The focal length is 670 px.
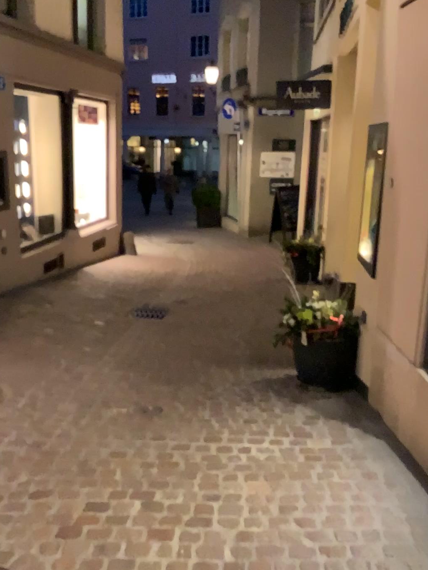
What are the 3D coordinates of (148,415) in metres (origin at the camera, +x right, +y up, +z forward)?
(-0.38, -0.76, 3.83)

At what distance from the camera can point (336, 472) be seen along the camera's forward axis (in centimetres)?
304

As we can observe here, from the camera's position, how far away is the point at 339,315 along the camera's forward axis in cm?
434

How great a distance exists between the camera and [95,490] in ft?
9.40

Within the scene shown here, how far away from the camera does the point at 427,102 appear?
3.38 meters

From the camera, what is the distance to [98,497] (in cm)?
281

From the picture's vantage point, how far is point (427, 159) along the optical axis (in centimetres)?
336

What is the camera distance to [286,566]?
2.27 metres

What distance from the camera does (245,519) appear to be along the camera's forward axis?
261 cm

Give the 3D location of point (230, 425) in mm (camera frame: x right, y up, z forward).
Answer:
(87, -775, 3675)

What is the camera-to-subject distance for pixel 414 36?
3.45m

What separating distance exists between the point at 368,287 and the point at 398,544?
7.02 ft

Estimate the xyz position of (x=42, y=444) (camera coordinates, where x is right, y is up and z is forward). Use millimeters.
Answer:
(-885, -818, 3382)
